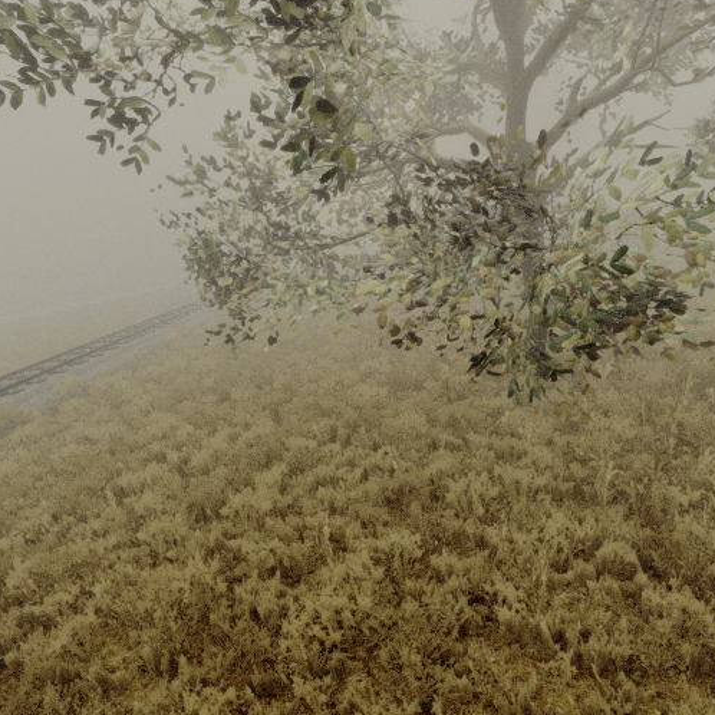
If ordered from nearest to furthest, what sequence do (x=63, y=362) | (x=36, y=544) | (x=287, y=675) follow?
(x=287, y=675), (x=36, y=544), (x=63, y=362)

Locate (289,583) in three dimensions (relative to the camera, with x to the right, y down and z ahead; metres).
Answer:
(-0.79, 2.63, 5.10)

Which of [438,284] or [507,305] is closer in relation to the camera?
[507,305]

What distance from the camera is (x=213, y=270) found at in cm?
881

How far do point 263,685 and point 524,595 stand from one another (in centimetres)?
247

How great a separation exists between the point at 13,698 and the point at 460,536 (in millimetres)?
4600

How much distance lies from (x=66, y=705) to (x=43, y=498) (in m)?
4.66

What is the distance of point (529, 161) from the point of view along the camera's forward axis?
928cm

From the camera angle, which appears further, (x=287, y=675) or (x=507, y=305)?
(x=507, y=305)

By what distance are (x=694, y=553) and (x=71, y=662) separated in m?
5.90

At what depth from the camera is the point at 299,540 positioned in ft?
18.2

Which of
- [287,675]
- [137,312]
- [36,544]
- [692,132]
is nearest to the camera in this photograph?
[287,675]

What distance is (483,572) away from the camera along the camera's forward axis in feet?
14.6

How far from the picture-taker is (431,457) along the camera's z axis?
710 cm

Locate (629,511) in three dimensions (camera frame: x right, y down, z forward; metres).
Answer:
(3.26, 1.88, 5.52)

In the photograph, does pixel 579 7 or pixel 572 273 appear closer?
pixel 572 273

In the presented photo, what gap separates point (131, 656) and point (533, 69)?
34.7 ft

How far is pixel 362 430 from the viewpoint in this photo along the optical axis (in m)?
7.98

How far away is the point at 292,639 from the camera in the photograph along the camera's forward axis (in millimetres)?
3696

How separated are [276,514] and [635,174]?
5.61 metres
